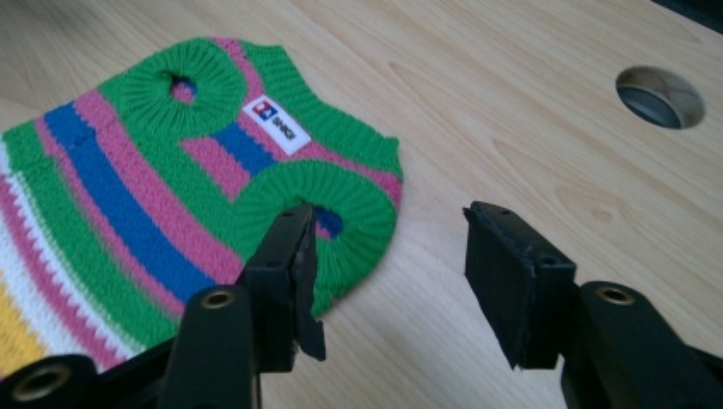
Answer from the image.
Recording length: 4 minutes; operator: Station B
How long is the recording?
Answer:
The recording is 4 minutes long.
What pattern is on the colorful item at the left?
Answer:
It has stripes in green, pink, blue, white and yellow.
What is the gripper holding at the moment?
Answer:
Nothing
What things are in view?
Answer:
A knit sweater, a wooden tabletop with a round hole, and black gripper fingers
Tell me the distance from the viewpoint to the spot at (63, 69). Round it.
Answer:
8 in from the camera.
